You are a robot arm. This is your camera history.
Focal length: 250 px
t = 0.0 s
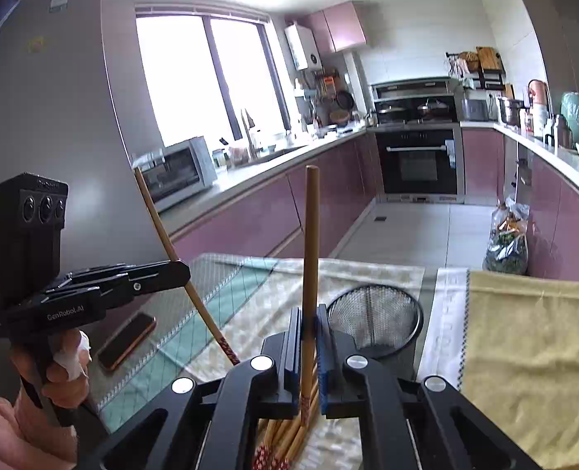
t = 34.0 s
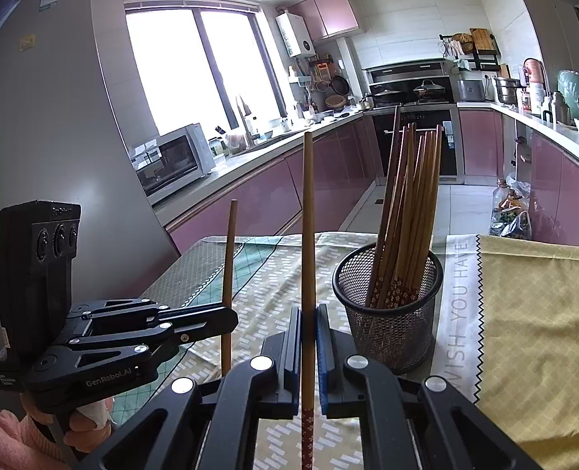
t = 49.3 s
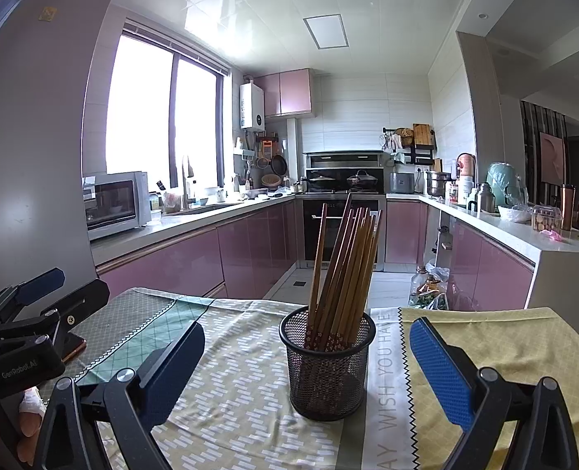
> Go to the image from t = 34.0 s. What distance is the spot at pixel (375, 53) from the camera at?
2.13 m.
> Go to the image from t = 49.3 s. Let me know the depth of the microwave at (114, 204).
0.85 m.
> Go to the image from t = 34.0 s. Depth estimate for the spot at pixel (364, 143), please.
2.26 m.
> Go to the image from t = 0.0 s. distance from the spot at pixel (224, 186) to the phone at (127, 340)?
0.77 m.
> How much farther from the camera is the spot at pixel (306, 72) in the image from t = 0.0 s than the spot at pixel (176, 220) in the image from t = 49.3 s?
1.12 m.
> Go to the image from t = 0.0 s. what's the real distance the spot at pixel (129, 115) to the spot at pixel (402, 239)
1.98 m.
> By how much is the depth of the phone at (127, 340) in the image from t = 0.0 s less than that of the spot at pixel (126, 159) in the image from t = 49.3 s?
0.97 m.
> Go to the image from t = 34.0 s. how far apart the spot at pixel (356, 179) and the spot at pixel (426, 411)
2.16 m.
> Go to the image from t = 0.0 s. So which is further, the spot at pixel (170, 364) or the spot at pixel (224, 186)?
The spot at pixel (224, 186).
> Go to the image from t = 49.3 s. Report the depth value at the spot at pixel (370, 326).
0.22 m.
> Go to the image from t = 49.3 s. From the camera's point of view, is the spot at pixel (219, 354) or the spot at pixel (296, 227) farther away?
The spot at pixel (296, 227).
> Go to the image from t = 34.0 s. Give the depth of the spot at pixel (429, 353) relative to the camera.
0.20 m.
